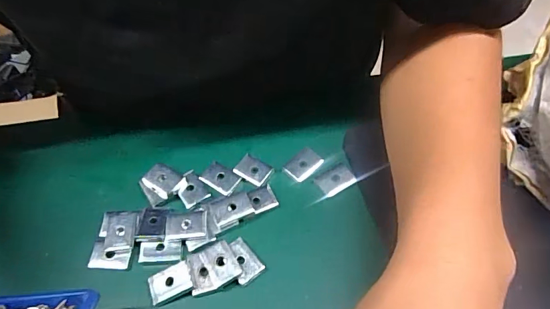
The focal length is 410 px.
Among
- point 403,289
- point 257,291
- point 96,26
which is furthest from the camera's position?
point 257,291

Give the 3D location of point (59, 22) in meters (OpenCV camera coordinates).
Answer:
(-0.118, -0.072, 0.222)

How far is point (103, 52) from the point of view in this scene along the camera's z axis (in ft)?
0.795

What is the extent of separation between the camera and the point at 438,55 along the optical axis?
0.265m

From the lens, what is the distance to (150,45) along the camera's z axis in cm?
24.4

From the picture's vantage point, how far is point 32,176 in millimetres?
320

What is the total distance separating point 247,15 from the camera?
0.237m

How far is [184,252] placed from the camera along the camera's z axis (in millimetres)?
278

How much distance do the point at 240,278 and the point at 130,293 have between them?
0.073 metres

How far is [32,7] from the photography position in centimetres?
21.3

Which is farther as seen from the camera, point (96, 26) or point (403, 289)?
point (96, 26)

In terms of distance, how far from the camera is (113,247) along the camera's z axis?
0.907ft

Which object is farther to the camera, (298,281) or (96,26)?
(298,281)

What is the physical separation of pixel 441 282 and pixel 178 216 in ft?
0.590

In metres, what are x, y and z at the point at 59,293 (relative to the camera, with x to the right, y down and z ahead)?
(-0.119, 0.077, 0.225)

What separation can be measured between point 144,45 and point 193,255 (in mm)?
139

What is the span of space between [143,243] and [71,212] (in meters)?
0.070

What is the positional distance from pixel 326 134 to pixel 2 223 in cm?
25.6

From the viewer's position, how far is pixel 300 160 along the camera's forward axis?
1.050 feet

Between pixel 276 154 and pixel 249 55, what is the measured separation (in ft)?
0.282

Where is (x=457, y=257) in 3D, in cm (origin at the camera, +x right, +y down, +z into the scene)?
(8.0, 4.5, 17.9)

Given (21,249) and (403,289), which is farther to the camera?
(21,249)

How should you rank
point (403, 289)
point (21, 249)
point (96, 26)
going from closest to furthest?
1. point (403, 289)
2. point (96, 26)
3. point (21, 249)
